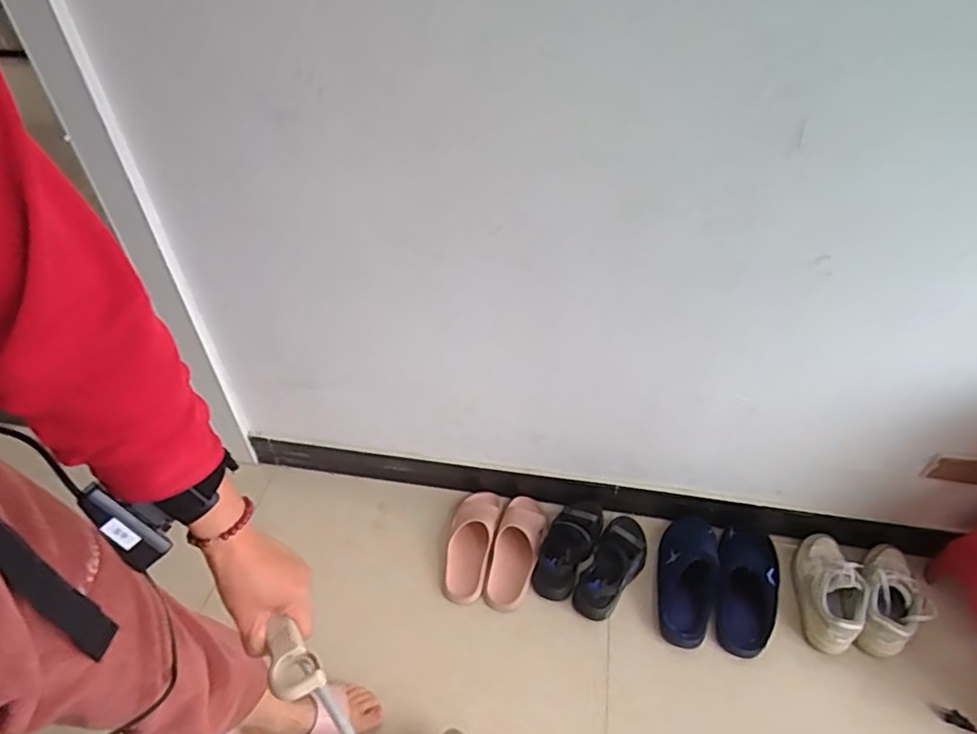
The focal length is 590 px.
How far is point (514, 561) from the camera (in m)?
1.246
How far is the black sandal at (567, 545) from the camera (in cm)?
127.6
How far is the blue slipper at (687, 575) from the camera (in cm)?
121.7
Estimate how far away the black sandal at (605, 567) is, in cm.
124.7
